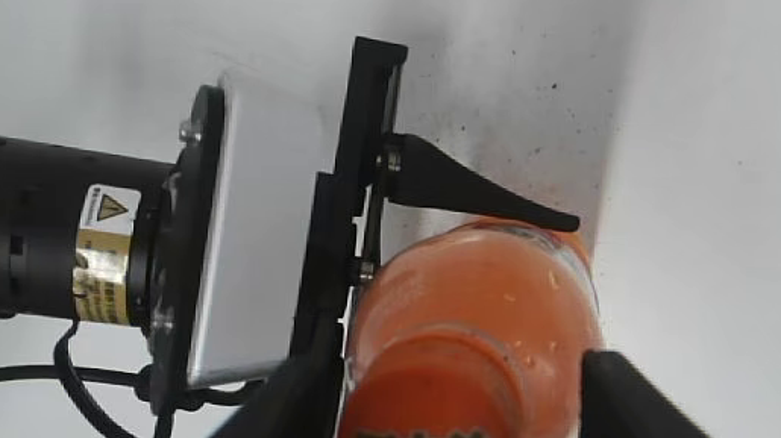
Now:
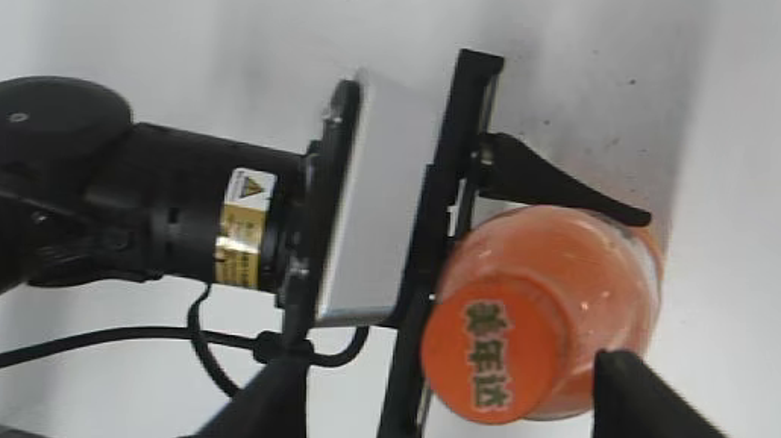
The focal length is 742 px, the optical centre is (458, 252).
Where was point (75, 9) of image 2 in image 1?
out of view
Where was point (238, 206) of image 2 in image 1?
[97, 231]
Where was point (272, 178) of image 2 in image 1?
[135, 195]
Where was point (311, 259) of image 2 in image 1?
[177, 310]
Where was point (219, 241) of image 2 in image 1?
[76, 273]
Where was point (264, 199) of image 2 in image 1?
[128, 220]
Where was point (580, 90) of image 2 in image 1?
[498, 91]
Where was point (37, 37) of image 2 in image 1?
out of view
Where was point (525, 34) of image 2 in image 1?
[438, 28]
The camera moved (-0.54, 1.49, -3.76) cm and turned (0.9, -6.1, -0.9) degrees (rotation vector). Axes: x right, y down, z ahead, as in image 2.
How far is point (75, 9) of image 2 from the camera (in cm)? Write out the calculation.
Match in image 1: out of view, so can't triangulate
Estimated depth ~ 51.4 cm
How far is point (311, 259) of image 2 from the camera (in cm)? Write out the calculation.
Match in image 1: (177, 310)
Lens distortion: small
Corrected for the turn = (177, 310) rotated by (-0.9, 6.1, 0.9) degrees = (263, 316)
Disparity in y = 316 - 259 = 57 px
Pixels from centre = 316 - 252 = 64 px
Depth = (focal length * move down - pixels from centre * move ahead) / disparity = (742 * 1.49 - 64 * (-3.76)) / 57 = (1105.58 - (-240.64)) / 57 = 1346.22 / 57 = 23.6 cm
